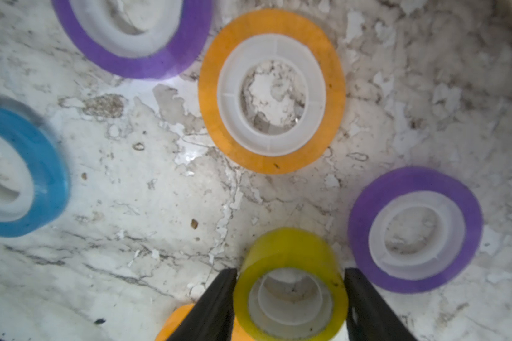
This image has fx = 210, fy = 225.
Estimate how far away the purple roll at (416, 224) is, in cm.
8.7
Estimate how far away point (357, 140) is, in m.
0.087
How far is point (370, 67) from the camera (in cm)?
8.0
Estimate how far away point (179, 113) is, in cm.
8.7
